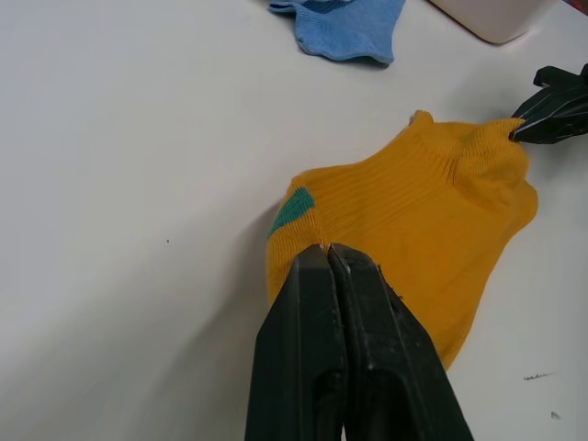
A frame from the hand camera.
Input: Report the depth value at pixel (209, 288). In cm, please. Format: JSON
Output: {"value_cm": 14.8}
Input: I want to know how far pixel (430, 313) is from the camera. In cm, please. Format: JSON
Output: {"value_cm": 15.9}
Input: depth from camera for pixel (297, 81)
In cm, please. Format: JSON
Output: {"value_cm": 25.1}
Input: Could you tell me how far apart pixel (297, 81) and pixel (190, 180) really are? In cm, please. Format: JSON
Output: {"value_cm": 12.0}
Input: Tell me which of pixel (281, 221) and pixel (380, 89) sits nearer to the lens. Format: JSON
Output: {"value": "pixel (281, 221)"}
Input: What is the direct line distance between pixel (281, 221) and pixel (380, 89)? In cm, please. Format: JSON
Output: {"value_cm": 19.6}
